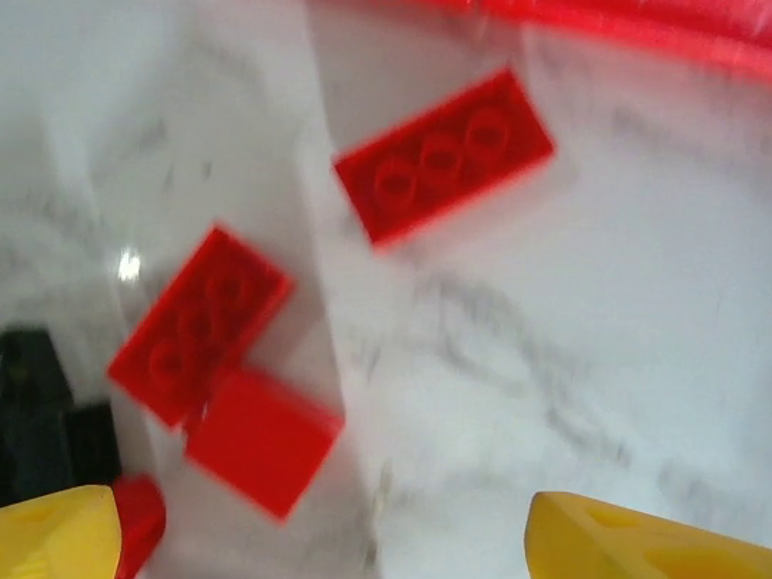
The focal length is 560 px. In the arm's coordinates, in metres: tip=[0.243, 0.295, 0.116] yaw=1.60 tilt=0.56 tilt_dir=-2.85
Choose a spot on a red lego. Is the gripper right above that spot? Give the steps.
Red lego: at (483, 137)
Spot straight below the gripper: (372, 437)
Error right in the image ≈ 0.038 m
Error up in the image ≈ 0.096 m
Image right, in the arm's axes = (cos(yaw), sin(yaw)) = (cos(1.60), sin(1.60)) = (-0.029, 1.000)
Image up, in the arm's axes = (-sin(yaw), cos(yaw)) = (-1.000, -0.029)
Move = error right × image right + error up × image up = 0.038 × (-0.029, 1.000) + 0.096 × (-1.000, -0.029) = (-0.097, 0.035) m
Goal = tip + move = (0.243, 0.295) + (-0.097, 0.035) = (0.146, 0.330) m
Distance to move = √((-0.097)² + 0.035²) = 0.103 m
Lined up (within 0.02 m)? 0.103 ≥ 0.02, so no
